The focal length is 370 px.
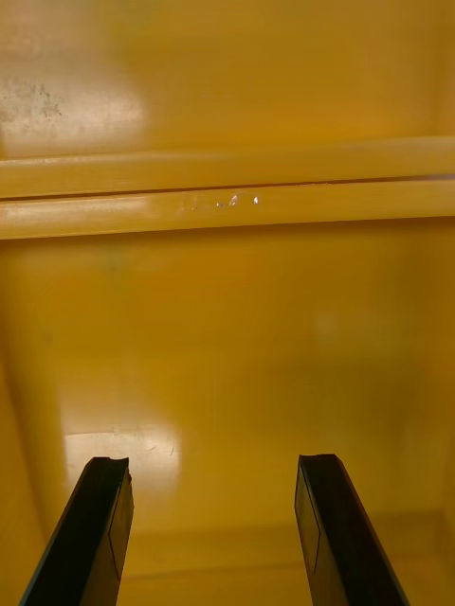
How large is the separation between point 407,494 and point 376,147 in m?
0.257

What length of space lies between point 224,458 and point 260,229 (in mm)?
161

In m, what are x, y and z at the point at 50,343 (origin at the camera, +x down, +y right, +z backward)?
(0.031, -0.105, -0.233)

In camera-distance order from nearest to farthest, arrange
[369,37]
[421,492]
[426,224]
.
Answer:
[369,37]
[426,224]
[421,492]

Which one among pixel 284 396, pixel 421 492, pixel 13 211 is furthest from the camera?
pixel 421 492

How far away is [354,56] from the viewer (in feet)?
0.639

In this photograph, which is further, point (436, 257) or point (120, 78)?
point (436, 257)

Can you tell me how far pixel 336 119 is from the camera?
20.3 cm

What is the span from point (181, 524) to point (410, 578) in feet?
0.603

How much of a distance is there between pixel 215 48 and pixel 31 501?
313 millimetres

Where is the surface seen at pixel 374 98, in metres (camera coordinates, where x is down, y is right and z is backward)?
(-0.106, 0.085, -0.201)

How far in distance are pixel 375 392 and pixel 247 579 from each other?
183 millimetres

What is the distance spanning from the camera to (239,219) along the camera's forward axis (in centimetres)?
15.2

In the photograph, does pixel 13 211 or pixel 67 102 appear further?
pixel 67 102

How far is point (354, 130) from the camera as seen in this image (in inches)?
8.06

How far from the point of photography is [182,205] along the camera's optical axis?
0.150m

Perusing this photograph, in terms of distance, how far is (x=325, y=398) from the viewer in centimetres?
25.0

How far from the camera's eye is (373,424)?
25.7cm

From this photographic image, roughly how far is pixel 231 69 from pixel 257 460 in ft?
0.809

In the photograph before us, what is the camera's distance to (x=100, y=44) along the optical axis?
7.44 inches

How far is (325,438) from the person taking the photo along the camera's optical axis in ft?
0.851

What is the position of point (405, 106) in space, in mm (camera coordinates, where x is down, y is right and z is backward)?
(-103, 103, -202)

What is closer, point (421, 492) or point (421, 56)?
point (421, 56)
